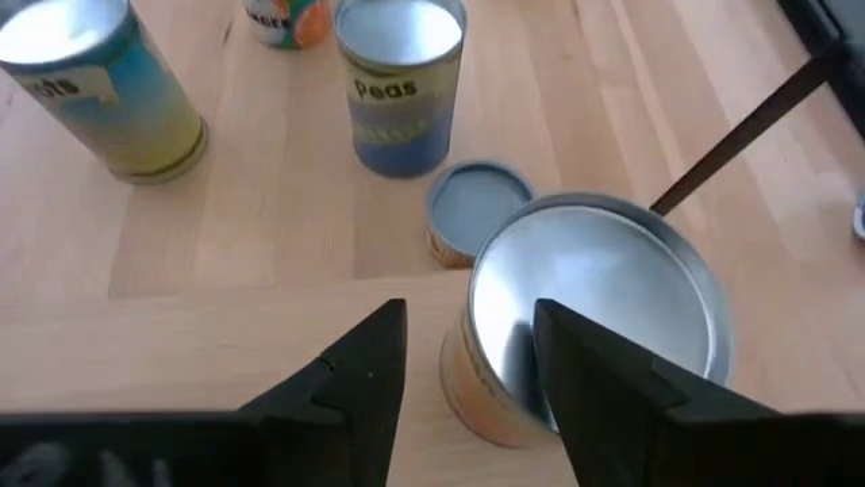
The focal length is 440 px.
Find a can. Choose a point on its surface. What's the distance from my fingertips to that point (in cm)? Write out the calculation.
Where the fingertips would meet: at (473, 316), depth: about 10.9 cm
Can: at (79, 53), depth: about 20.0 cm
Forward = object depth - fingertip depth = 20.0 - 10.9 = 9.1 cm
Right of the fingertips: about -17.3 cm
Down from the fingertips: about -10.5 cm
Distance = sqrt(forward^2 + right^2 + down^2) = sqrt(9.1^2 + (-17.3)^2 + (-10.5)^2) = 22.2 cm
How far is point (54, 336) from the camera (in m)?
0.20
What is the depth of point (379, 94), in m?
0.23
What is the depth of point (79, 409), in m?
0.18
